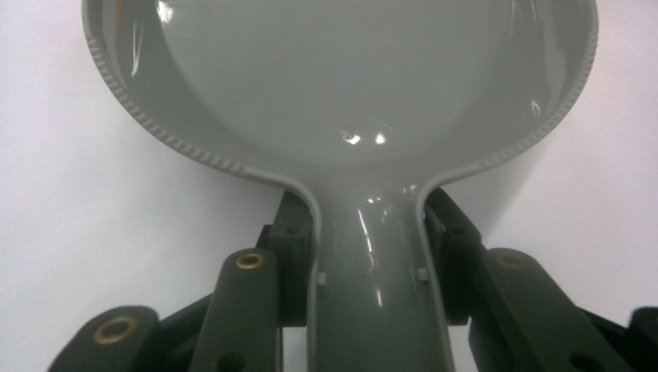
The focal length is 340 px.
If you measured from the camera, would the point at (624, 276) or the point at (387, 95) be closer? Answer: point at (387, 95)
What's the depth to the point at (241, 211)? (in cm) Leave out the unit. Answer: 16.1
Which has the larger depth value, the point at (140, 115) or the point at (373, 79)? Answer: point at (373, 79)
